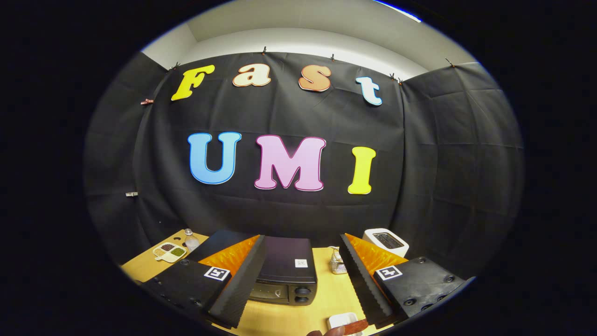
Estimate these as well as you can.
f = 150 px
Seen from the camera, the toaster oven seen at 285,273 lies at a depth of 270 millimeters.
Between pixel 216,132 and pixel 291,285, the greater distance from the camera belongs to pixel 216,132.
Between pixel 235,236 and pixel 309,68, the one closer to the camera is pixel 235,236.
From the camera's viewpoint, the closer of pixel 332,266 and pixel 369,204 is pixel 332,266.
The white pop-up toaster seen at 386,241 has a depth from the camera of 436 millimeters.
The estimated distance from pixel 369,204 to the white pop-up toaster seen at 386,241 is 406 millimeters.
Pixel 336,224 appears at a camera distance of 796 millimeters.
